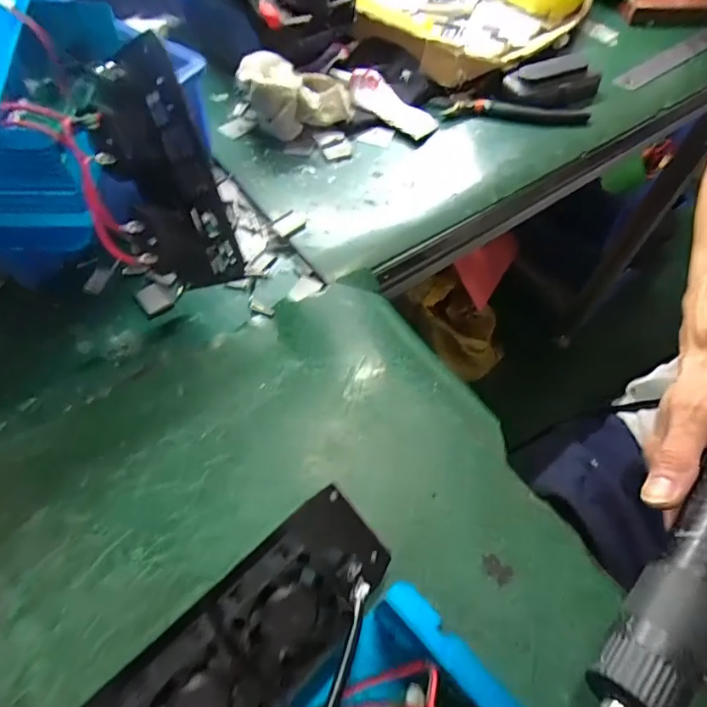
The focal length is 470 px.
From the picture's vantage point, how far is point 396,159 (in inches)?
16.41

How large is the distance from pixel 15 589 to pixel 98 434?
80 mm

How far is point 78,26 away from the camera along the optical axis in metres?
0.29

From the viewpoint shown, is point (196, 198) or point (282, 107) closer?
point (196, 198)

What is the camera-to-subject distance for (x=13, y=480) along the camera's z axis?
0.834 feet

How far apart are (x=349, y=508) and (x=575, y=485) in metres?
0.27

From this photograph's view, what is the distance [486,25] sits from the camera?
1.601ft

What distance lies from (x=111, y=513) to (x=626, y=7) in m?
0.73

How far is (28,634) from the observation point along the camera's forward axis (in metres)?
0.21

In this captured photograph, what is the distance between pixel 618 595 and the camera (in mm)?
239

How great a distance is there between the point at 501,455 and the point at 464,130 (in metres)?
0.31

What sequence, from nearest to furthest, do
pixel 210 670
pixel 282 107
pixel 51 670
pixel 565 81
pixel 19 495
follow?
pixel 210 670 < pixel 51 670 < pixel 19 495 < pixel 282 107 < pixel 565 81

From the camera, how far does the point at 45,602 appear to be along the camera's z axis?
0.22 metres

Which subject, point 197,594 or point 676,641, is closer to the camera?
point 676,641

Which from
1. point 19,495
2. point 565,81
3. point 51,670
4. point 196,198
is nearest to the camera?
point 51,670

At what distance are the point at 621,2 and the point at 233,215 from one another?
550 millimetres

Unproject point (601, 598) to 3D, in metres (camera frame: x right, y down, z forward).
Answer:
(0.125, 0.124, 0.239)

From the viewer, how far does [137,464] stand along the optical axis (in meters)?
0.26

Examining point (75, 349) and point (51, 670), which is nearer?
point (51, 670)

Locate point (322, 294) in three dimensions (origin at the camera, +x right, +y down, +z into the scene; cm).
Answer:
(-2.1, -4.1, 32.6)

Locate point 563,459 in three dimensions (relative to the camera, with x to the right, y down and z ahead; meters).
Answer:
(0.191, 0.097, 0.430)

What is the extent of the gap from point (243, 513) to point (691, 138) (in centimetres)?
87.5

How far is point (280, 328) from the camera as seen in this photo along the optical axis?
314 millimetres
